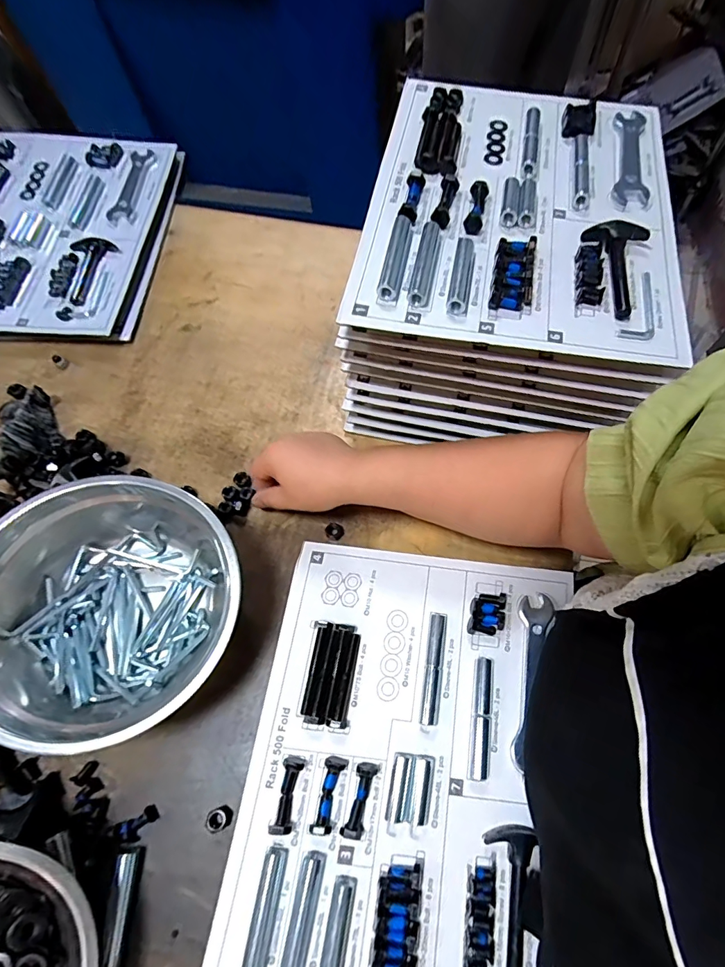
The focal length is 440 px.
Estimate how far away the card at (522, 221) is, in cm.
41.7
